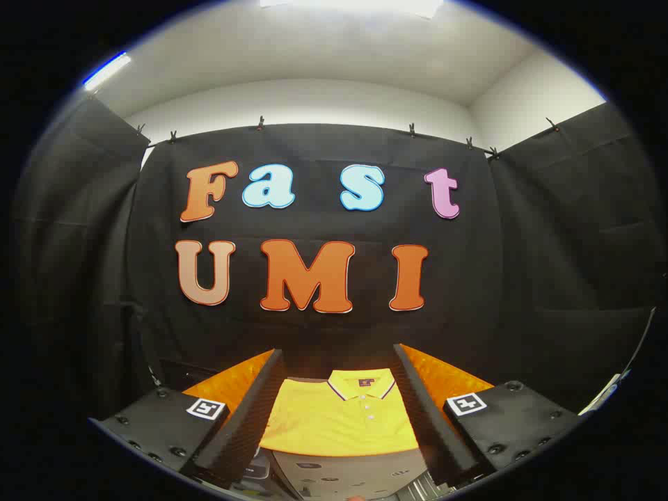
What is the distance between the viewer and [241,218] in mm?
886

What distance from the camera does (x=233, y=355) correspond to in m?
0.814

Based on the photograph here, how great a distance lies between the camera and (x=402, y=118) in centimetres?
111.6

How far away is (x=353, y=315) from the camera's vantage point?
2.844 ft

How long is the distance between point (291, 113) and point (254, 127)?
0.257 meters

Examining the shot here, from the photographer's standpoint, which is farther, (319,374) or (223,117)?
(223,117)

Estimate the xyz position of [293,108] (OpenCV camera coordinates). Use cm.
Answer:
(-24.3, -97.3, 105.4)

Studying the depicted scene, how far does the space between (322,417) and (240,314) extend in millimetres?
638

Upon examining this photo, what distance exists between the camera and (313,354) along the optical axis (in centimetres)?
84.0

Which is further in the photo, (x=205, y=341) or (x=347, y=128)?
(x=347, y=128)

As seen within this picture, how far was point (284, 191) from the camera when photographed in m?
0.914

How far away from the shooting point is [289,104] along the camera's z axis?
105.7 cm

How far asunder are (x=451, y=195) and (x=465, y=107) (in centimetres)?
125.0

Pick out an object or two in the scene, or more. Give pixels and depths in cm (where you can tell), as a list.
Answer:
- yellow polo shirt (342, 417): 32.2 cm
- grey panel (346, 473)

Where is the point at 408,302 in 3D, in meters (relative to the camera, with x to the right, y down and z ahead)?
(0.311, 0.249, 0.884)

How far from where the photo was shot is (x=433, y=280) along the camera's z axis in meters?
0.901

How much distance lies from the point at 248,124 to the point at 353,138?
601 millimetres
